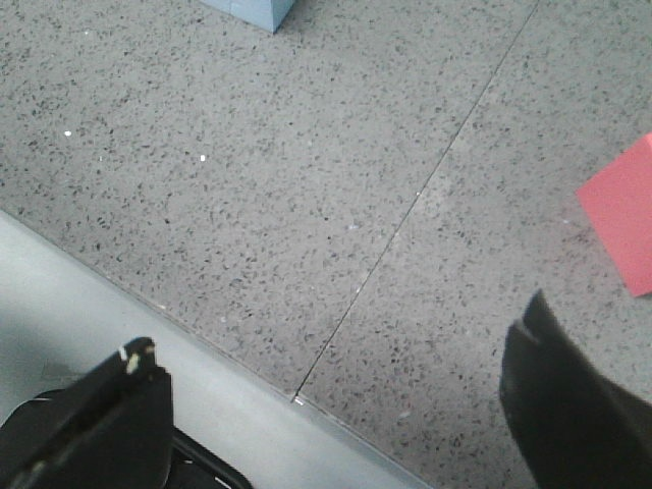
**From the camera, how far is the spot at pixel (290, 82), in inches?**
Relative to the camera, the spot at pixel (290, 82) sits at a depth of 11.3 in.

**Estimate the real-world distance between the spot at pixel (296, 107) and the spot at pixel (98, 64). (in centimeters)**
From the spot at pixel (296, 107) to the spot at pixel (98, 64) it is 11.5 cm.

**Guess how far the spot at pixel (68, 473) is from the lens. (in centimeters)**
In camera coordinates, the spot at pixel (68, 473) has a depth of 7.7 cm.

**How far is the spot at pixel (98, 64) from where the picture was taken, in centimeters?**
The estimated depth of the spot at pixel (98, 64) from the camera is 28.5 cm.

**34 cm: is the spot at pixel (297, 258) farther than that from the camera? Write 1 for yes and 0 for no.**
0

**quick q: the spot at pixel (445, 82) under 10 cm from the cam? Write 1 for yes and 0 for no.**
0

